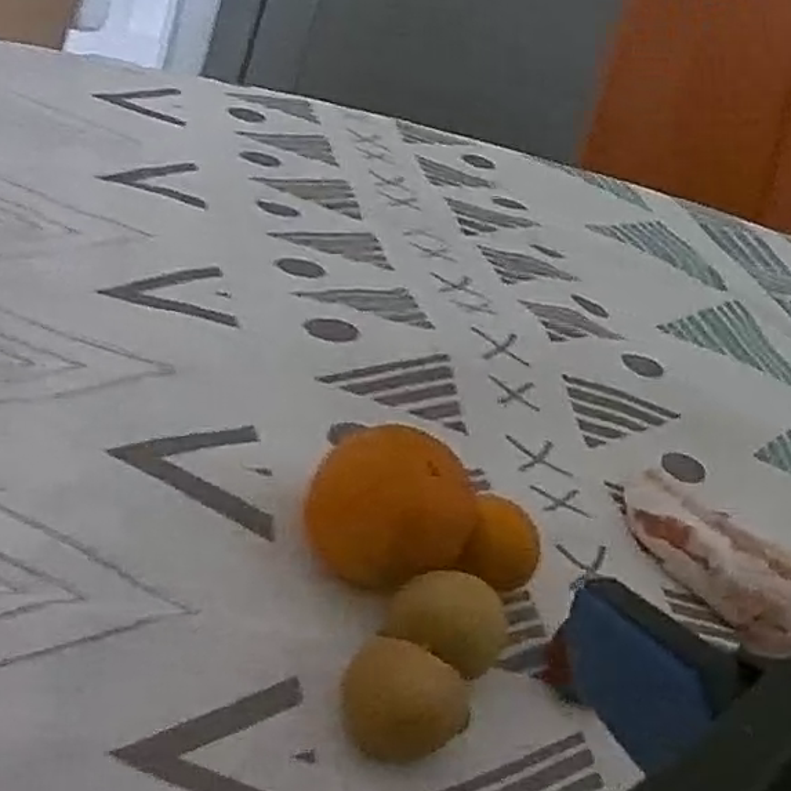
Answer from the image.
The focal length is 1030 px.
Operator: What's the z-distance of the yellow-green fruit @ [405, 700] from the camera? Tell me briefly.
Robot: In camera coordinates, the yellow-green fruit @ [405, 700] has a depth of 20.5 cm.
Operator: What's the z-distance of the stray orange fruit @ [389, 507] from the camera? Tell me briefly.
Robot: In camera coordinates, the stray orange fruit @ [389, 507] has a depth of 23.9 cm.
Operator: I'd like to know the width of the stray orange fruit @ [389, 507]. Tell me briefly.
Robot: To grasp the stray orange fruit @ [389, 507], the gripper must open about 4.2 cm.
